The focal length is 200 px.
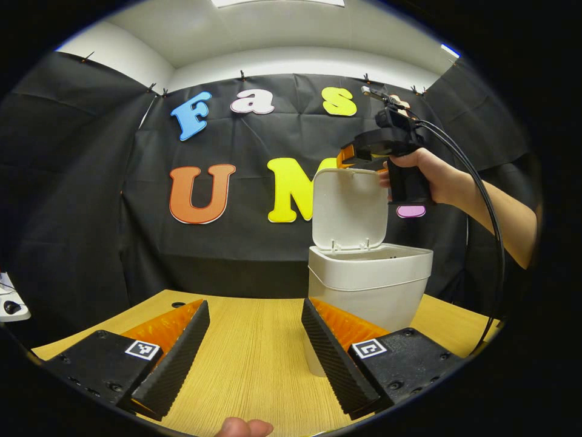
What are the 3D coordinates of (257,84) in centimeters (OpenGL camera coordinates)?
(-13.9, 81.2, -78.8)

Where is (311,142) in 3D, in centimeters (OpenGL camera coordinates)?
(9.9, 36.4, -77.2)

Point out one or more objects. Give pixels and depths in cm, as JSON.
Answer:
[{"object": "garbage bin", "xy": [369, 285], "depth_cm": 22.2}, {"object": "desk", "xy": [248, 357], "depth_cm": 30.4}]

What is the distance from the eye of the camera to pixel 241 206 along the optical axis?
2.383 feet

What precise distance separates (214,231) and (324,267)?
55.4cm

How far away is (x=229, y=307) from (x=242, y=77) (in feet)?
4.09

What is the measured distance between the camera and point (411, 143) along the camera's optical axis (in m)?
0.22

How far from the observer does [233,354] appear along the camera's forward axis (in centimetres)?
30.6

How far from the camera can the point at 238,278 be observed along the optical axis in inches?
26.86

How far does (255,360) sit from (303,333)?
16.7 cm

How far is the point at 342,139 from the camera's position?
78.0 centimetres

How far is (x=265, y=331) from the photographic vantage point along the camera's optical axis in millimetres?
428

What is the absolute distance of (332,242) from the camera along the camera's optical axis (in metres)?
0.40

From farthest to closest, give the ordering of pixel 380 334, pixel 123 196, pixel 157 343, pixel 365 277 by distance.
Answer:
pixel 123 196, pixel 365 277, pixel 380 334, pixel 157 343

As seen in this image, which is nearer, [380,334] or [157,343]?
[157,343]

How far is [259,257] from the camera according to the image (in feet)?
2.28

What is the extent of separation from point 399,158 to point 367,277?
0.20 meters

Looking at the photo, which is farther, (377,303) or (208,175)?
(208,175)
